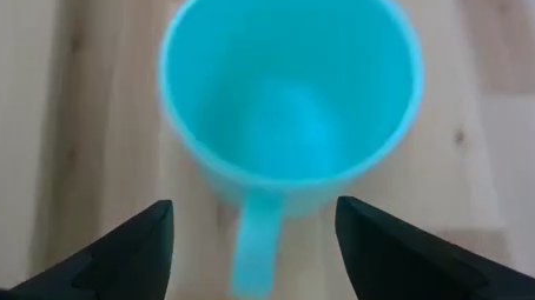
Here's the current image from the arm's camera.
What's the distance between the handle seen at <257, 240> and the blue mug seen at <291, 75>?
About 10.0 cm.
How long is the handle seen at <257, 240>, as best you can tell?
It's 3.1 cm long.
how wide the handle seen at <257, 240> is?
1.3 cm
